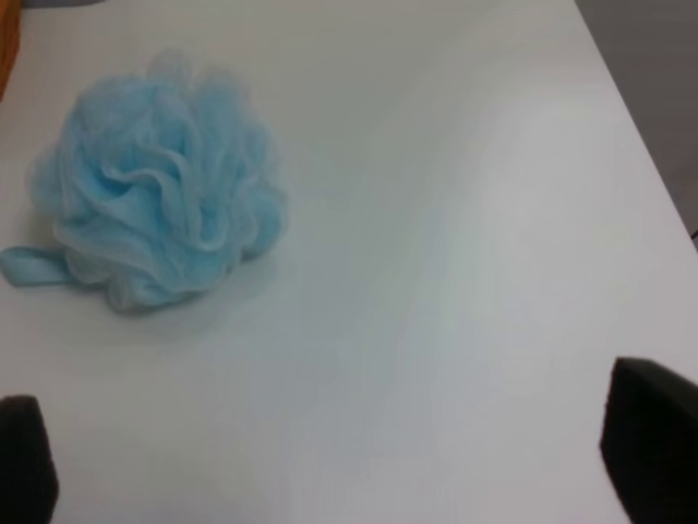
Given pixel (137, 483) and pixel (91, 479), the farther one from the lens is pixel (137, 483).
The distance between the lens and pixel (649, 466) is 90 millimeters.
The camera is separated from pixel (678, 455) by 87 millimeters.
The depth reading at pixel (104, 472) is 109 millimeters.
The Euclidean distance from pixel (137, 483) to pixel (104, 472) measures 159 millimeters.
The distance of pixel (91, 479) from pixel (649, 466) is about 82 millimeters.
